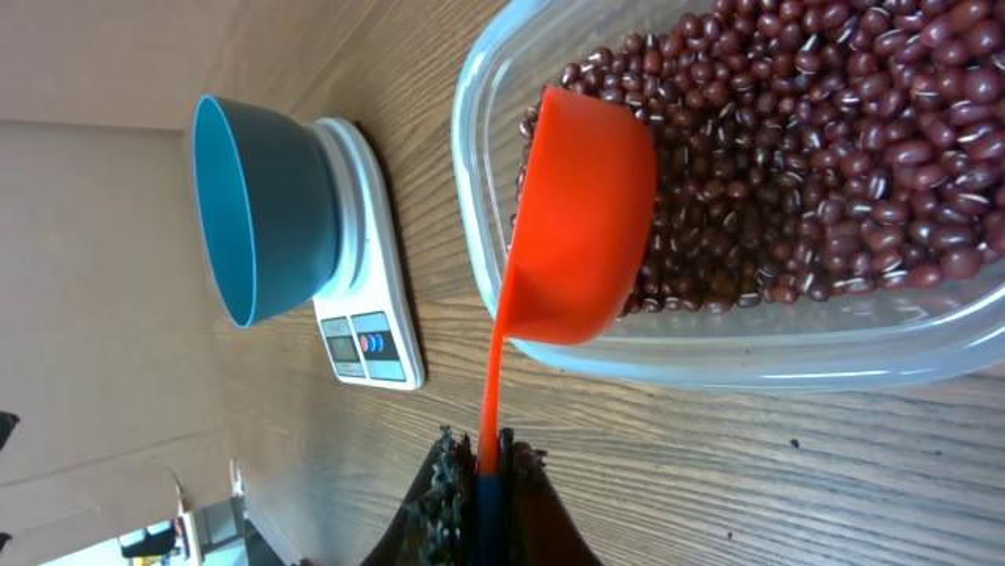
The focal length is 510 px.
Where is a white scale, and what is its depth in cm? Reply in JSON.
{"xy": [361, 301], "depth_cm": 39.5}
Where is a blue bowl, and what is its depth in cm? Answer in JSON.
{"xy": [263, 178], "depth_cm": 31.0}
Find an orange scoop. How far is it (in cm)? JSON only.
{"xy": [584, 214], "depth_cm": 10.3}
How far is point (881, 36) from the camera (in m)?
0.124
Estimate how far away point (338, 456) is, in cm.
56.4
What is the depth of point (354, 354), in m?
0.437
